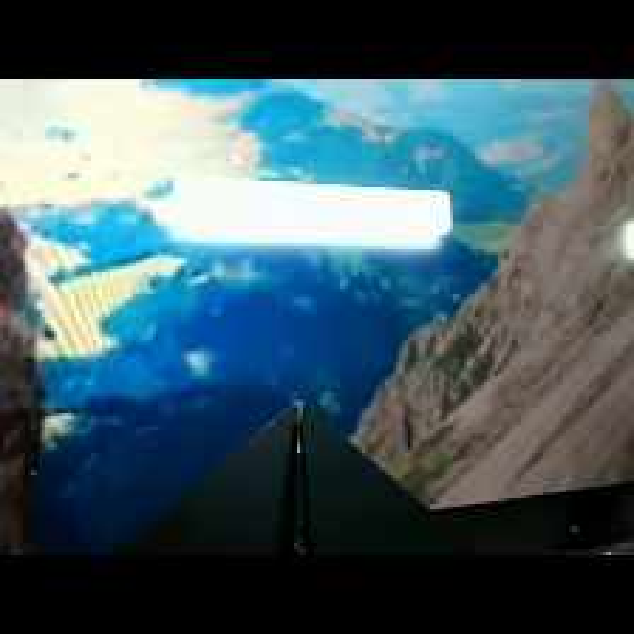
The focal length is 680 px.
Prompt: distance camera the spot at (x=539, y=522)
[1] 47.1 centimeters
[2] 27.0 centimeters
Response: 1

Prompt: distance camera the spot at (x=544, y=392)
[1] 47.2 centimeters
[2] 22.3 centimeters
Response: 1

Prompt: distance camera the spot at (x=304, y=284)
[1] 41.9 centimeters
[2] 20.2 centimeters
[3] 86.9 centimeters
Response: 1

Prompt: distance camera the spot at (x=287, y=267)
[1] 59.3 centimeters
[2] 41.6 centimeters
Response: 2

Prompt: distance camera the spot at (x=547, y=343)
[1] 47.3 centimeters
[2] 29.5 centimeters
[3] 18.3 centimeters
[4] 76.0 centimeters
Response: 1

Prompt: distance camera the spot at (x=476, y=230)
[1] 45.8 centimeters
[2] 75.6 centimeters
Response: 1

